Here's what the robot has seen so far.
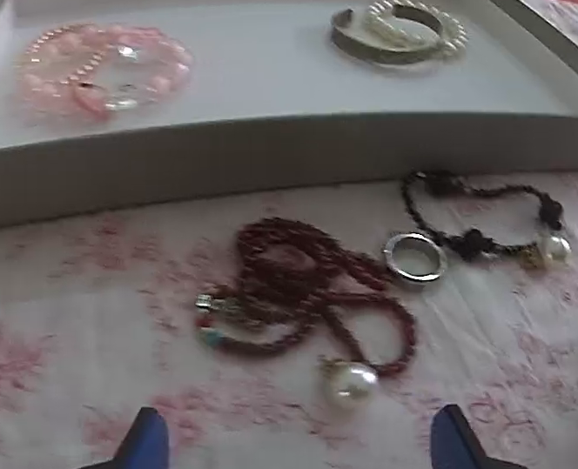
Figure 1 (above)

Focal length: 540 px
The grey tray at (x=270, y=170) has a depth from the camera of 7 inches.
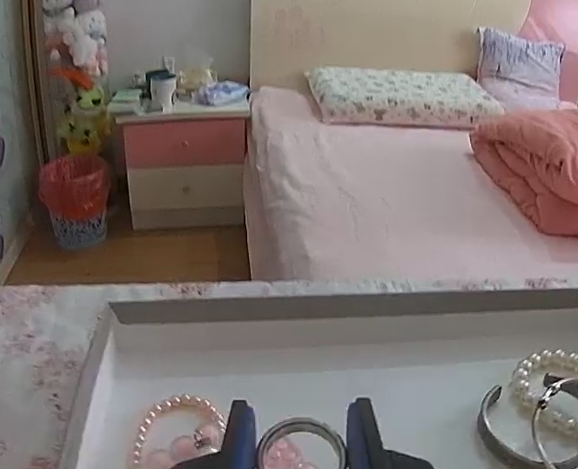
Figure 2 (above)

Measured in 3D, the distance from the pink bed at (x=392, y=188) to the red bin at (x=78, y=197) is 42 inches.
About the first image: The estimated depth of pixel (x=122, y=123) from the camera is 9 inches.
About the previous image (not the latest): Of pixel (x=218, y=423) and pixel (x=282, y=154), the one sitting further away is pixel (x=282, y=154).
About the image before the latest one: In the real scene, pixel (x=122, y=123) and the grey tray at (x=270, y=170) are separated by 3 inches, point to point.
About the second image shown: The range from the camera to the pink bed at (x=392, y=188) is 51 inches.
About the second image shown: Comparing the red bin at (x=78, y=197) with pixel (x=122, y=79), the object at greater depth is pixel (x=122, y=79).
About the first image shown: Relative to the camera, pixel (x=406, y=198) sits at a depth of 7 inches.
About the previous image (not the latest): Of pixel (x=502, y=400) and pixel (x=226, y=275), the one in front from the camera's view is pixel (x=502, y=400).
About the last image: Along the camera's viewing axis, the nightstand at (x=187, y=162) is 74 inches out.
